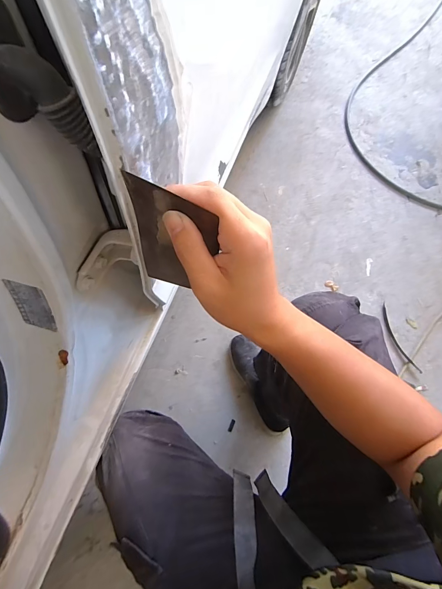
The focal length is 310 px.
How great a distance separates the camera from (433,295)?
1008 mm

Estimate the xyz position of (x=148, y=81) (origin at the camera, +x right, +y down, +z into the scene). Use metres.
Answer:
(-0.045, -0.132, 0.193)

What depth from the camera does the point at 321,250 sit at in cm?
101.4

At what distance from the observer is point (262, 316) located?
0.829 ft

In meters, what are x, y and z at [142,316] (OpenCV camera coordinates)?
(-0.147, 0.042, 0.587)

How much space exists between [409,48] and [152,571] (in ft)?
6.561

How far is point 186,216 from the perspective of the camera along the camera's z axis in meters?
0.224

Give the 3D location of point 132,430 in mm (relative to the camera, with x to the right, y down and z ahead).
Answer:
(-163, 252, 578)

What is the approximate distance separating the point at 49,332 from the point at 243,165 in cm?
90.3

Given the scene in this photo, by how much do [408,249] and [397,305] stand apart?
0.753 feet

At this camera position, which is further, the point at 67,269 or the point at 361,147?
the point at 361,147

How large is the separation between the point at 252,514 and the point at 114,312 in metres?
0.377

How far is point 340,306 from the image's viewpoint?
0.410m

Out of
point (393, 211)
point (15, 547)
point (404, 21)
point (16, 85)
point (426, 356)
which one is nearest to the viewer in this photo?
point (16, 85)

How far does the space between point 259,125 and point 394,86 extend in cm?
65.2

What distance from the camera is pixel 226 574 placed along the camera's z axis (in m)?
0.444

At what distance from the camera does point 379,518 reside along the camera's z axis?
40.6 centimetres

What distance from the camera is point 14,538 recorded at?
442 mm

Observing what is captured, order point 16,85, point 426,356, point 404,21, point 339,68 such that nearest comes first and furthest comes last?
point 16,85, point 426,356, point 339,68, point 404,21

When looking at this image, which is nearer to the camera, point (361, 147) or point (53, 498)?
point (53, 498)

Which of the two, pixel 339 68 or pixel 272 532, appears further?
pixel 339 68

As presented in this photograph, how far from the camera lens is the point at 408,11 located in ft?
4.933

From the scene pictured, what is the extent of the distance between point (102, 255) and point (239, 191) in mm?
705
